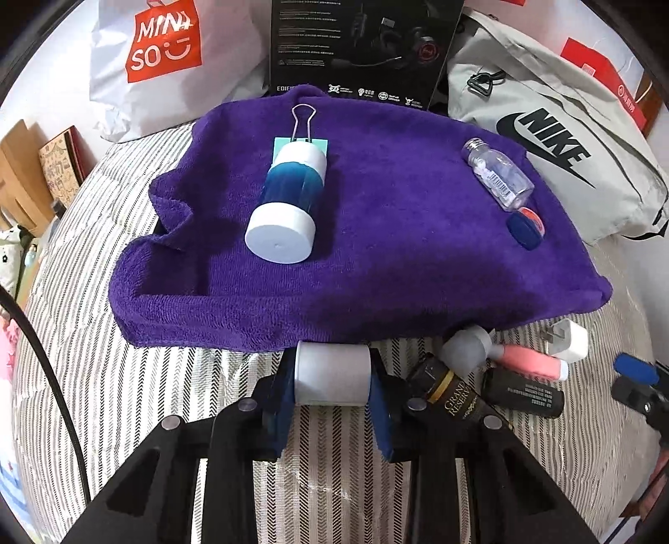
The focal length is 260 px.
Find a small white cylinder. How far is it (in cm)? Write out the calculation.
Pixel: (333, 379)
Endpoints: (294, 373), (370, 376)
Size in pixels = √((370 - 294)² + (376 - 373)²) = 76 px
True size ≈ 3.1 cm
Depth = focal length · true size / size in pixels = 260 · 3.1 / 76 = 10.6 cm
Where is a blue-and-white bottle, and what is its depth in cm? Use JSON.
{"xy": [289, 205], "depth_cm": 11.7}
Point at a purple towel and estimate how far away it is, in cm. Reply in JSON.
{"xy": [397, 260], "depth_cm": 15.0}
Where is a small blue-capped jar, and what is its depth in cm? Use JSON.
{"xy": [525, 228], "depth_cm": 16.3}
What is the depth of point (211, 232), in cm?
14.3
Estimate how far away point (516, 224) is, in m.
0.169
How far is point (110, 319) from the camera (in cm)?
11.9
